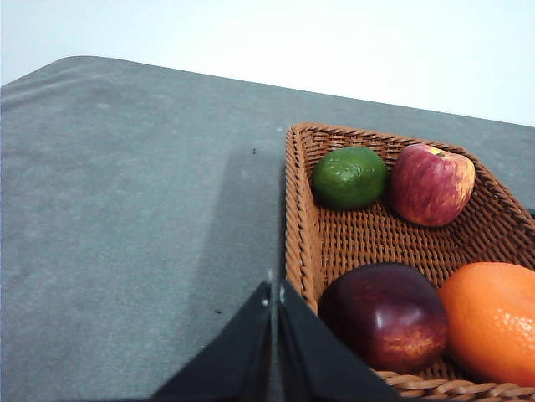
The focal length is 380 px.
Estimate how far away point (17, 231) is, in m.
0.292
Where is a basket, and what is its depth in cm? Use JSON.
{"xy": [329, 242], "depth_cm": 32.1}
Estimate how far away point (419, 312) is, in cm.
19.3
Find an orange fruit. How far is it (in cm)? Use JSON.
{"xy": [487, 297], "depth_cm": 21.2}
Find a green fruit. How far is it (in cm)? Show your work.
Location: (349, 175)
Edges: (312, 177), (385, 177)
Size in the image = 385 - 312 = 73 px
Real size ≈ 7.0 cm
Depth = focal length × real size / size in the image = 380 × 7.0 / 73 = 36.4 cm
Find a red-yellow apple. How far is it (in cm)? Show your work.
Location: (431, 182)
Edges: (419, 224), (441, 150)
Size in the image = √((441 - 419)² + (224 - 150)²) = 77 px
Real size ≈ 7.0 cm
Depth = focal length × real size / size in the image = 380 × 7.0 / 77 = 34.5 cm
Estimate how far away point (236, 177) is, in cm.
41.2
